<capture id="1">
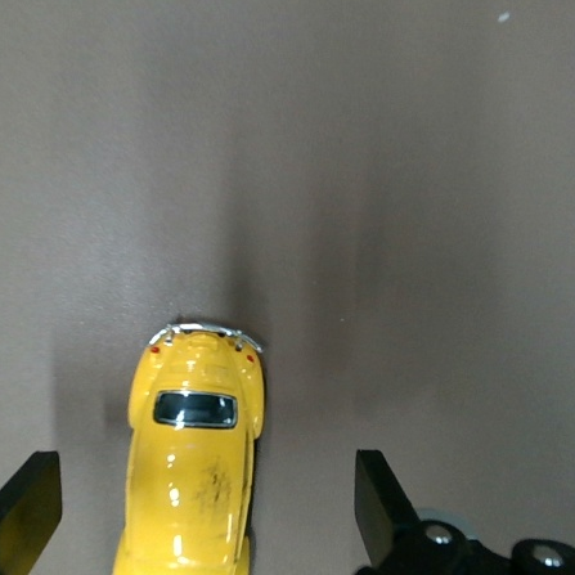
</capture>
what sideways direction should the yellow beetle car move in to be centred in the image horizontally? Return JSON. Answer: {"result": "right"}
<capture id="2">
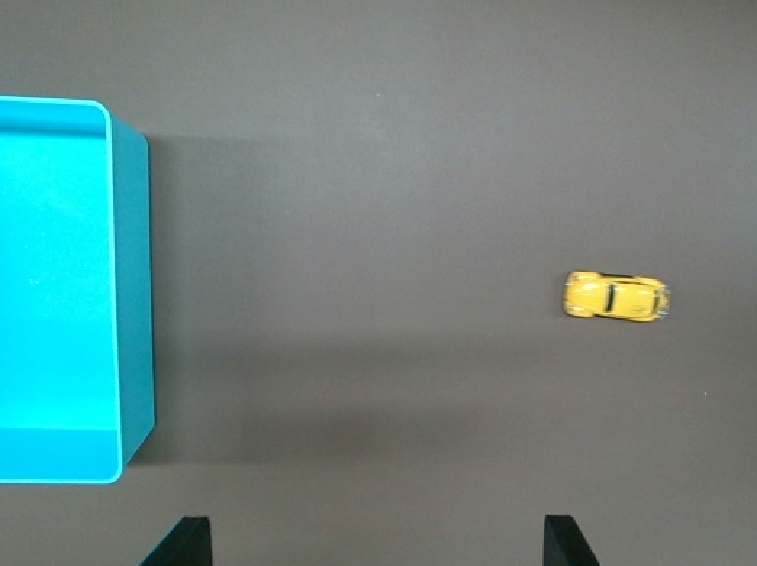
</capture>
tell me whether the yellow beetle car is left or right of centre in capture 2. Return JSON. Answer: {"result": "right"}
